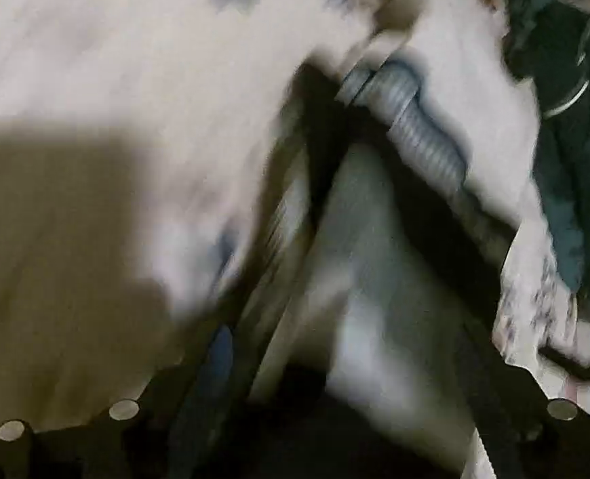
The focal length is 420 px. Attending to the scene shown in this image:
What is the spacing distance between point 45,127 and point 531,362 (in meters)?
0.690

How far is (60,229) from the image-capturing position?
169 millimetres

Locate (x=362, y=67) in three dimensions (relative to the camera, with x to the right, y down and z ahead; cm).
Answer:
(5.2, -13.7, 30.8)

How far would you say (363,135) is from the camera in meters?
0.275

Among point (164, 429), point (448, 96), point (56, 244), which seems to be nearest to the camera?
point (164, 429)

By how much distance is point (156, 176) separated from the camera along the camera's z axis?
0.677ft

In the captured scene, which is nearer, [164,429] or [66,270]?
[164,429]

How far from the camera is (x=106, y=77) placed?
0.614 feet

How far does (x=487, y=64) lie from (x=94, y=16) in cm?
40.4

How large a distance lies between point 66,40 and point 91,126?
4.8 centimetres

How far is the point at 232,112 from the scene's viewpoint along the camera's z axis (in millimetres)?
244

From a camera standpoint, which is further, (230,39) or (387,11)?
(387,11)

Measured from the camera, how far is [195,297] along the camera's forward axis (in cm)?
21.7

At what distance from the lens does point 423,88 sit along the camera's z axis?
325 mm

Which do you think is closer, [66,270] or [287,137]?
[66,270]

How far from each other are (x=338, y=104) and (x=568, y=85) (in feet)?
1.975

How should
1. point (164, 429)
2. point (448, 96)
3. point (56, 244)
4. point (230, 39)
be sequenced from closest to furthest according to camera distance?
1. point (164, 429)
2. point (56, 244)
3. point (230, 39)
4. point (448, 96)

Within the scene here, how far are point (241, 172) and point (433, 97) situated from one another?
0.196 metres

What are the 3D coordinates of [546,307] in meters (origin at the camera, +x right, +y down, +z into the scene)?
(0.459, 0.134, 0.657)

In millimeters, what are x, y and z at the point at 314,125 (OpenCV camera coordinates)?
(13, -79, 282)

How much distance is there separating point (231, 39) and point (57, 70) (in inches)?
4.69

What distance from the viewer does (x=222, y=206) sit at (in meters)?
0.235

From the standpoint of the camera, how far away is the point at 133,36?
0.198m
